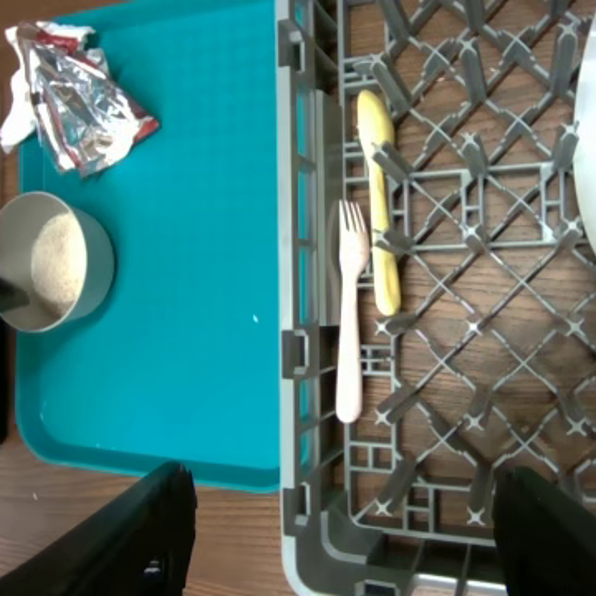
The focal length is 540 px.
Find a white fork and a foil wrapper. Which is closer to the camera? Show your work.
White fork: pixel (353, 224), depth: about 38.0 cm
Foil wrapper: pixel (91, 121), depth: about 45.7 cm
Comparison: 38.0 < 45.7
Closer: white fork
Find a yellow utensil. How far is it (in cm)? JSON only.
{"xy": [374, 121], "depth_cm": 36.9}
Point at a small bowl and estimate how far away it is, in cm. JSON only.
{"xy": [25, 214], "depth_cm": 47.9}
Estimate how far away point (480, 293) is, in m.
0.379
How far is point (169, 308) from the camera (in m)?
0.467
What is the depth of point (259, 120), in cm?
44.0
